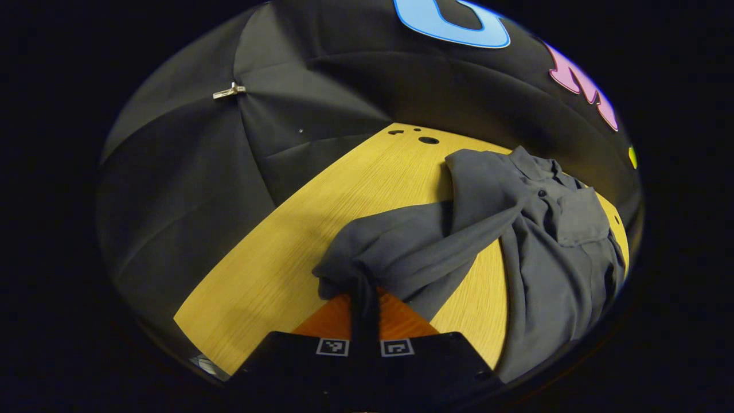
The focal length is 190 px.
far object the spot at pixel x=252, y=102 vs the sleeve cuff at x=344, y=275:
the spot at pixel x=252, y=102
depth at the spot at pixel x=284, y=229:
207mm
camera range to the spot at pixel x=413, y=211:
207mm
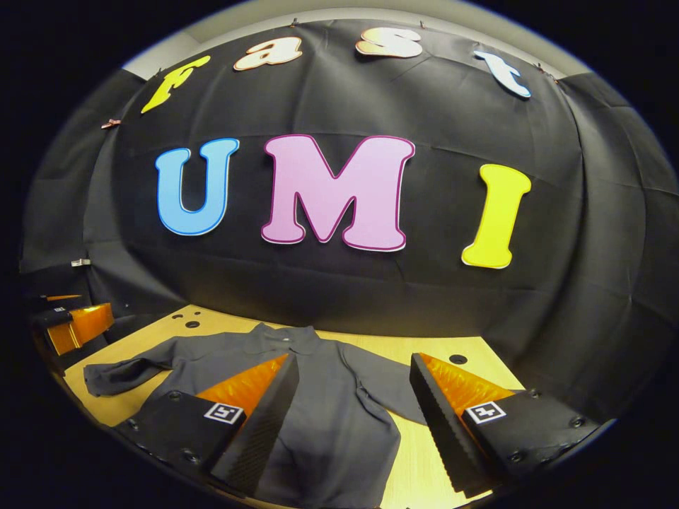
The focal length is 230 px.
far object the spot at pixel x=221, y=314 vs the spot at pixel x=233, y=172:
the spot at pixel x=221, y=314
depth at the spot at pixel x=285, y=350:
558mm
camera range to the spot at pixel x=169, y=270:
627mm
